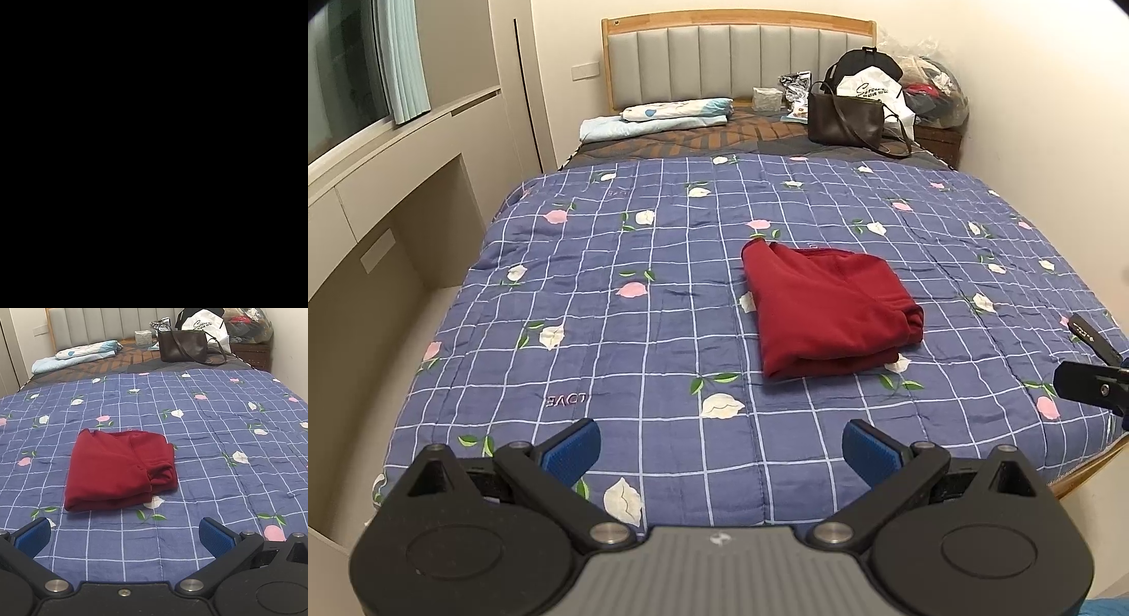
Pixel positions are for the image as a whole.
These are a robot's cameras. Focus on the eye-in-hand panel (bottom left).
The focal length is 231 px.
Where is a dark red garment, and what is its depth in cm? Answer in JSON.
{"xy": [118, 468], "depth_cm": 52.3}
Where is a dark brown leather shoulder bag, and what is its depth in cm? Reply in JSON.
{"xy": [181, 345], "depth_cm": 126.0}
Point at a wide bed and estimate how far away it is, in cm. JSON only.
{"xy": [229, 424], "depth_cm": 70.2}
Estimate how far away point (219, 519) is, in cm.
44.6
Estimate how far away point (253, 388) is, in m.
0.878
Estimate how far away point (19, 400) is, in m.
1.047
